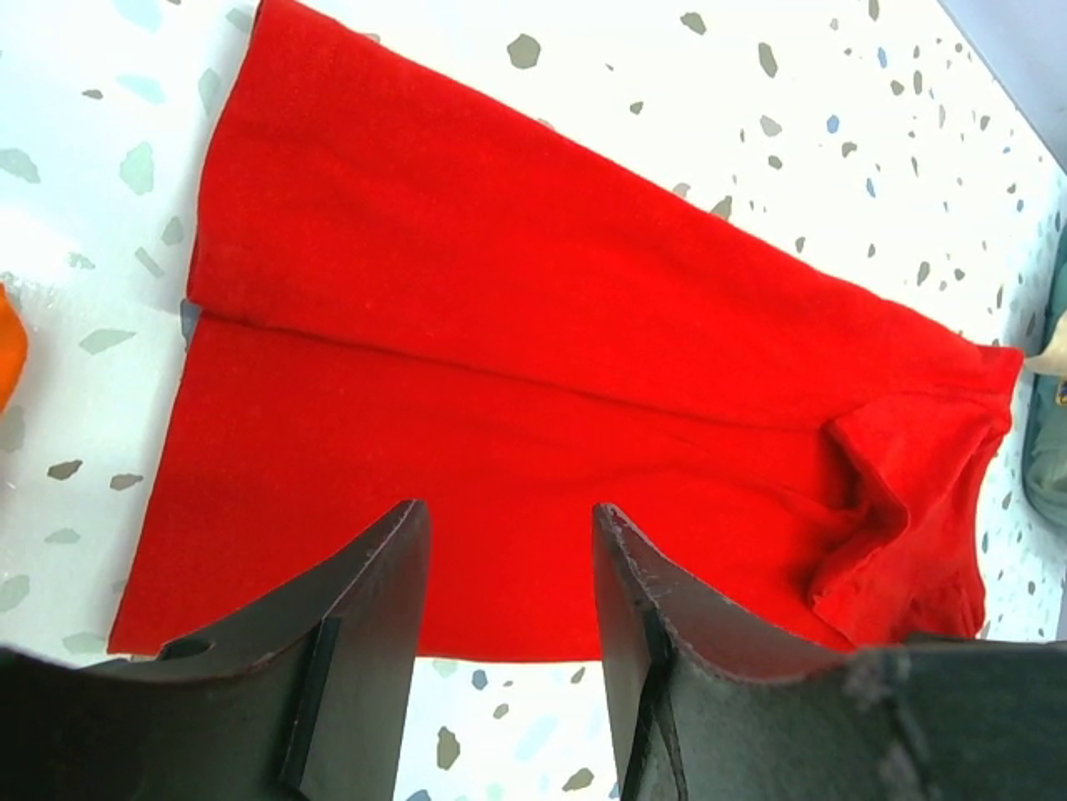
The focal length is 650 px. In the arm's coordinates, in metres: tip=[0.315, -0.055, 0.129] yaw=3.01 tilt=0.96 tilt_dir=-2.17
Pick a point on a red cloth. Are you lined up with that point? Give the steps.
Red cloth: pixel (469, 317)
Spot straight below the gripper: (351, 463)
Error right in the picture ~ 0.050 m
Error up in the picture ~ 0.058 m
Picture right, in the arm's axes = (cos(yaw), sin(yaw)) = (cos(3.01), sin(3.01)) = (-0.991, 0.131)
Picture up, in the arm's axes = (-sin(yaw), cos(yaw)) = (-0.131, -0.991)
Move = error right * picture right + error up * picture up = 0.050 * (-0.991, 0.131) + 0.058 * (-0.131, -0.991) = (-0.057, -0.051) m
Goal = tip + move = (0.315, -0.055) + (-0.057, -0.051) = (0.258, -0.106) m
Distance to move = sqrt((-0.057)**2 + (-0.051)**2) = 0.076 m
Lined up (within 0.02 m)? 0.076 >= 0.02, so no
